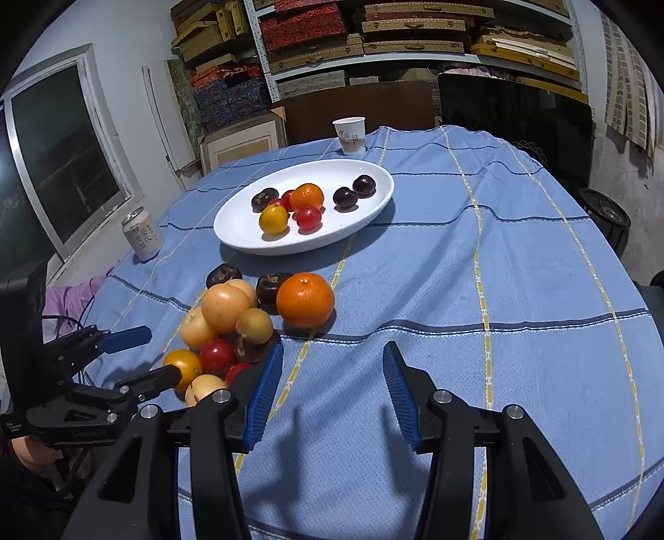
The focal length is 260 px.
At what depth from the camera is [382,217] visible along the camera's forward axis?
316mm

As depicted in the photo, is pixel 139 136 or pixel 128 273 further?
pixel 139 136

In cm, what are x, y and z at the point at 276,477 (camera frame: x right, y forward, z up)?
(-3.7, 12.7, -12.5)

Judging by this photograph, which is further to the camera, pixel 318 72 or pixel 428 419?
pixel 318 72

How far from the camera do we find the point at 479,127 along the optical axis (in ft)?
3.092

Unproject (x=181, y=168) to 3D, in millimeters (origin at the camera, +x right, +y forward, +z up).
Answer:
(-996, 1335, 751)

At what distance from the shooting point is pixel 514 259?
0.714ft

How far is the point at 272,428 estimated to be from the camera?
0.500 ft

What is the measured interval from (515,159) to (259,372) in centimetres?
56.1

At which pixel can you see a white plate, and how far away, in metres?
[233, 233], 0.329 metres

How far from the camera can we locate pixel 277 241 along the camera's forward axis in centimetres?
30.7

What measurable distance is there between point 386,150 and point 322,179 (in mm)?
219

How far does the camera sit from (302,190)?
31.4 cm

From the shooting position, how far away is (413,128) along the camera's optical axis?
3.684 feet

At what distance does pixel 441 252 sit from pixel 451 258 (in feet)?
0.051

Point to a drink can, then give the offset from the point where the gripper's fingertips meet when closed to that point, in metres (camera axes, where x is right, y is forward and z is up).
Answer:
[141,235], offset (-0.340, 0.223, 0.121)

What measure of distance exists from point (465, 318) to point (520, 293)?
6.6 cm

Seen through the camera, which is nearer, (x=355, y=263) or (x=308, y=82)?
(x=355, y=263)

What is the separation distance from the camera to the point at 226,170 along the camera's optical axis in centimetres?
66.5

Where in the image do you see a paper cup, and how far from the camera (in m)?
(350,136), 0.491 m
